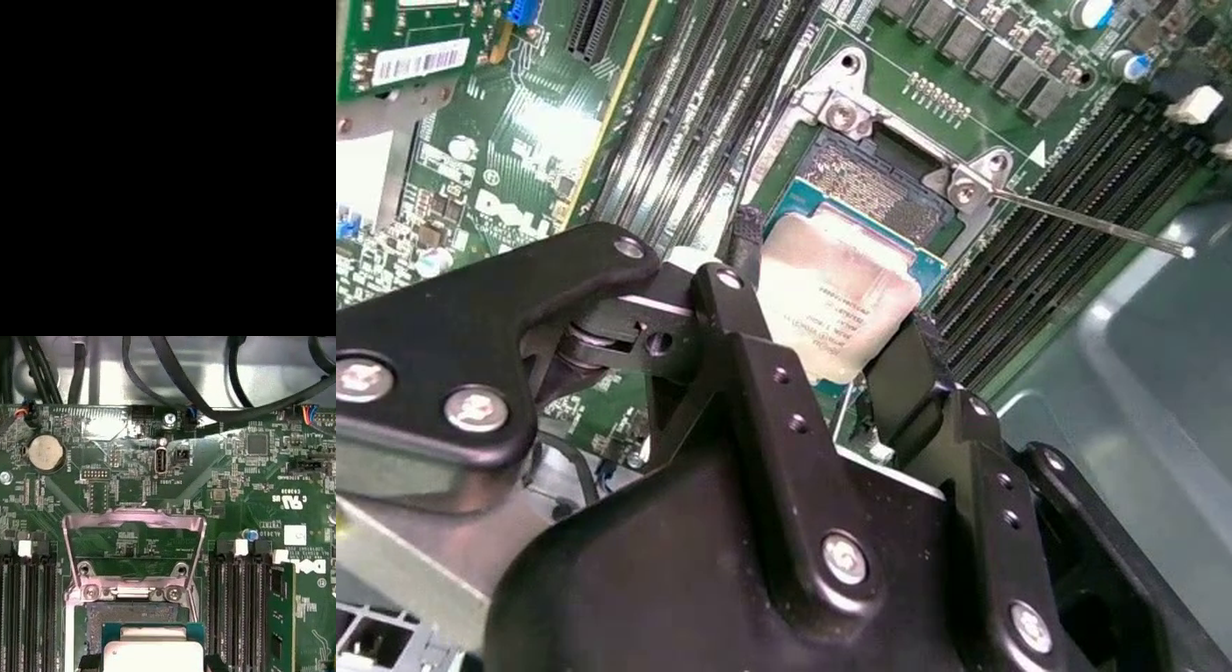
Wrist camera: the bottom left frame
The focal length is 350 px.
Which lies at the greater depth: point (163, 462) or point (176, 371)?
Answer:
Between point (163, 462) and point (176, 371), the greater distance from the camera belongs to point (163, 462).
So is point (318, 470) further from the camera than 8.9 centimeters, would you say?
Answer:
yep
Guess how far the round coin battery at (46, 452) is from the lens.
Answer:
Judging by eye, the round coin battery at (46, 452) is 19.2 centimeters from the camera.
